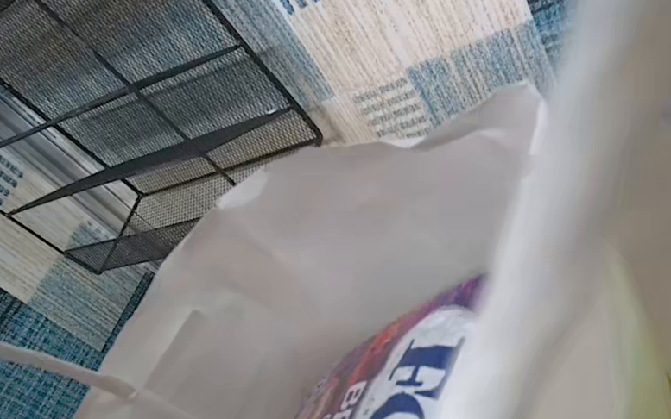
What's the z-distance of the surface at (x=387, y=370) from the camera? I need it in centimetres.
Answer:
15.1 centimetres.
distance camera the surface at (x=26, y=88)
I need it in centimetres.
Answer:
75.9 centimetres.
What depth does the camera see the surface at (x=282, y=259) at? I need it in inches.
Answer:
9.1 inches.
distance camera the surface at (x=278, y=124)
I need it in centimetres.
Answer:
63.4 centimetres.
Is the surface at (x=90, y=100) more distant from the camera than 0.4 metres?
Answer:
Yes.
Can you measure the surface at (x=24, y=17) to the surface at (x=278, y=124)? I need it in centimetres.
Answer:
27.6 centimetres.
